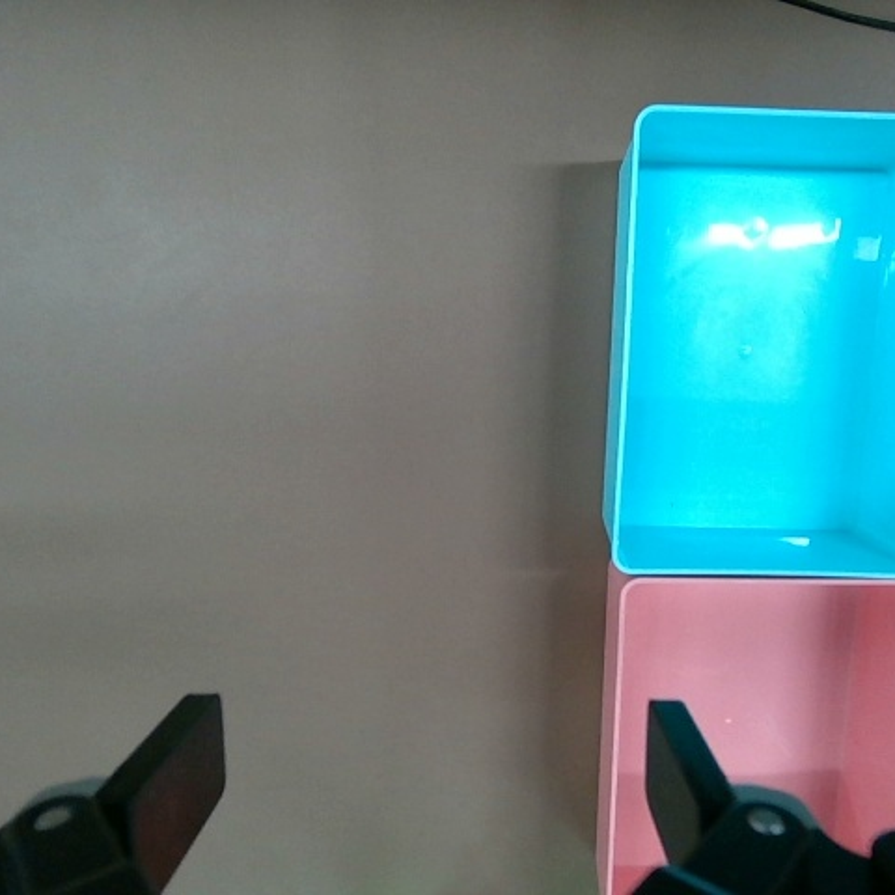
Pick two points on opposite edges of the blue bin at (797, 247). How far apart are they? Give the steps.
True span ≈ 32.4 cm
Edges: (784, 575), (807, 113)
Span in the image = √((807 - 784)² + (575 - 113)²) = 463 px
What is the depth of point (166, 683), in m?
0.63
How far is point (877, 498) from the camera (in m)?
0.58
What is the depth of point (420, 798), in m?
0.65
